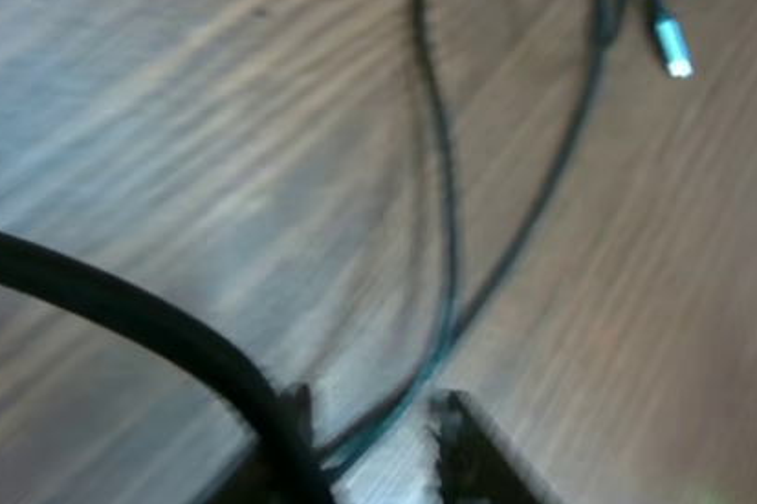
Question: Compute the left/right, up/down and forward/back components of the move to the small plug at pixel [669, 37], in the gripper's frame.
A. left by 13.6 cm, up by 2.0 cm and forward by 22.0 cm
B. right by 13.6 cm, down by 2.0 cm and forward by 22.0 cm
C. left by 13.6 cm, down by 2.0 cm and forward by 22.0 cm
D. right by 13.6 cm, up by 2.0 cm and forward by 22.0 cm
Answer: D.

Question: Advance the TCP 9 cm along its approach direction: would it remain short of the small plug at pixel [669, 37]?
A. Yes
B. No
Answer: A.

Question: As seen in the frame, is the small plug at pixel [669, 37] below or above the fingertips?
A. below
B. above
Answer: B.

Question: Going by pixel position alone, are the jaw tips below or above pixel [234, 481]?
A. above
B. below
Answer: A.

